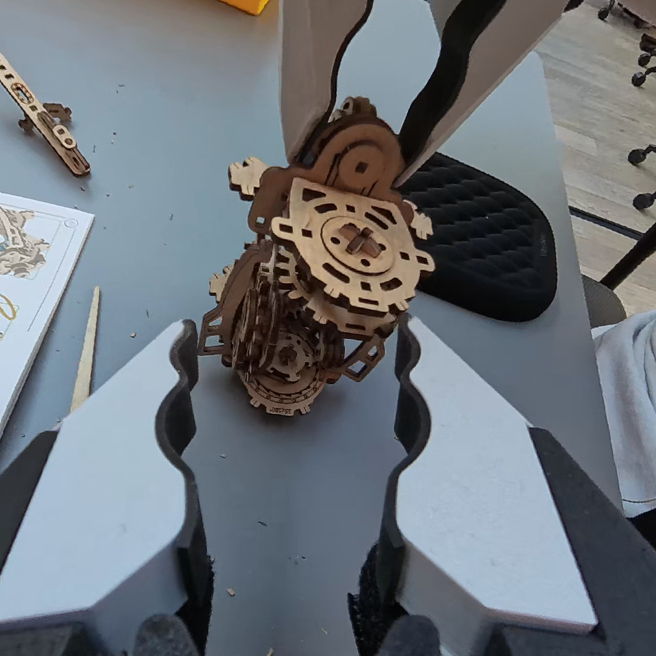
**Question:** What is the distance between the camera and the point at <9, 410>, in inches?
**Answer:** That's 6.9 inches.

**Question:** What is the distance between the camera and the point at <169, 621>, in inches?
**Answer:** That's 2.2 inches.

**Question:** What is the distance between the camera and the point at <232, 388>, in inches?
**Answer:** That's 8.6 inches.

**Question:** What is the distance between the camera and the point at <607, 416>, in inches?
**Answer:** That's 12.2 inches.

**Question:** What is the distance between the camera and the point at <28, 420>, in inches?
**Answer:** That's 7.1 inches.

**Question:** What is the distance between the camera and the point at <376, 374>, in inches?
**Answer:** That's 9.8 inches.

